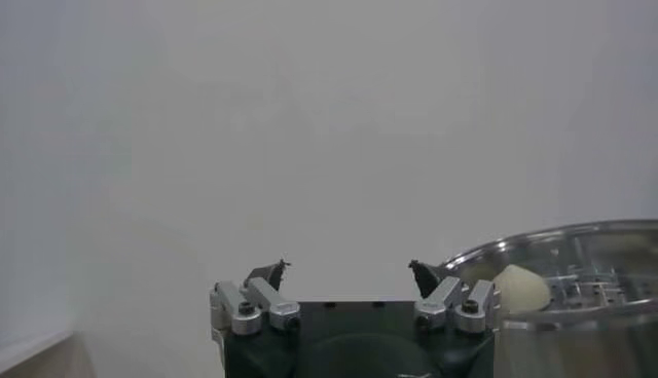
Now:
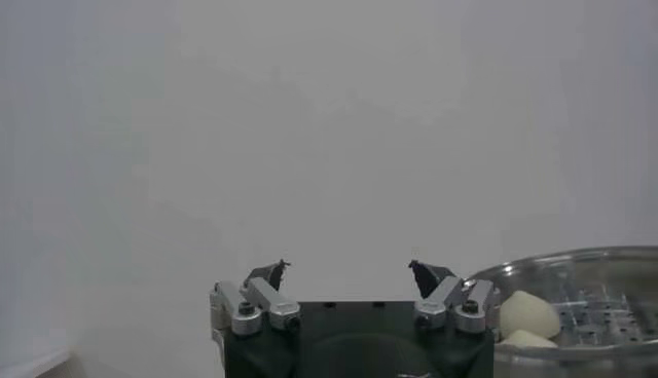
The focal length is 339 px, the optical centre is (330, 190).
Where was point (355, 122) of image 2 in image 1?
[351, 102]
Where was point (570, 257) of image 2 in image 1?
[561, 232]
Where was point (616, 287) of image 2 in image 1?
[605, 261]
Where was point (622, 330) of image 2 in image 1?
[610, 300]
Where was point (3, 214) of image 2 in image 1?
out of view
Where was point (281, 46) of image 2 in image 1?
[276, 25]
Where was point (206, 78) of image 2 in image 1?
[201, 58]
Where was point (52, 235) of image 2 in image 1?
[50, 216]
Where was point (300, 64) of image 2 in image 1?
[296, 43]
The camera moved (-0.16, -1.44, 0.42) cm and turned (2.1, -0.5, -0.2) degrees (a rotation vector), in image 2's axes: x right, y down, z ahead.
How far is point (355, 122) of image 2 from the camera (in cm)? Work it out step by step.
Match in image 1: (351, 102)
Lens distortion: small
Corrected for the turn = (351, 102) rotated by (-2.1, 0.5, 0.2) degrees = (354, 115)
Shift in y = 115 − 122 = -7 px, too small to triangulate
Depth ≈ 69.2 cm
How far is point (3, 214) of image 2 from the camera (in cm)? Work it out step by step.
Match in image 1: out of view, so can't triangulate
Depth ≈ 65.0 cm
